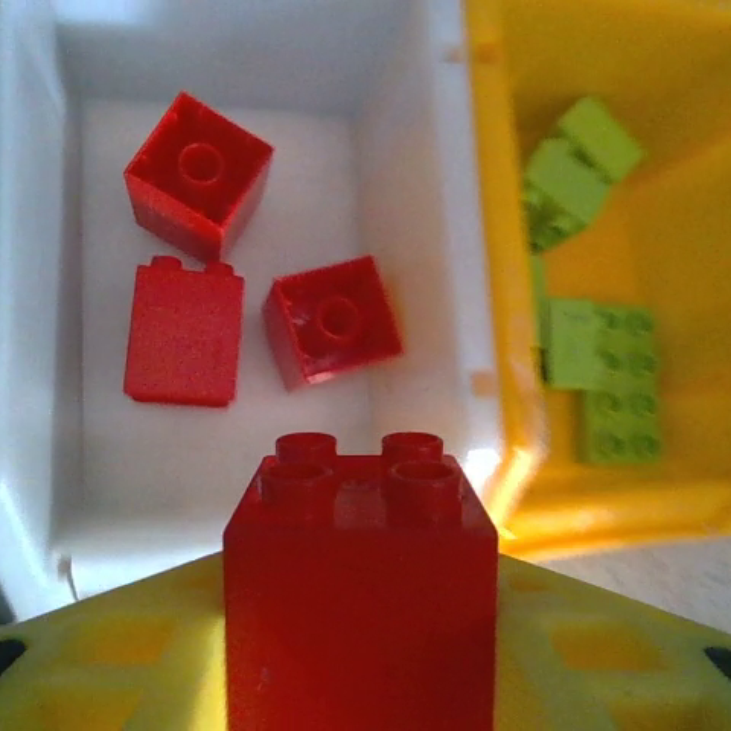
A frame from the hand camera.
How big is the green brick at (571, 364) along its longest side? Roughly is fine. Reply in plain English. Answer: close to 3 cm
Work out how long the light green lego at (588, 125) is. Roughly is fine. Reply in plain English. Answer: Roughly 3 cm at its longest.
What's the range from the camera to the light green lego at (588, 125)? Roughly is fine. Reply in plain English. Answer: 22 cm from the camera.
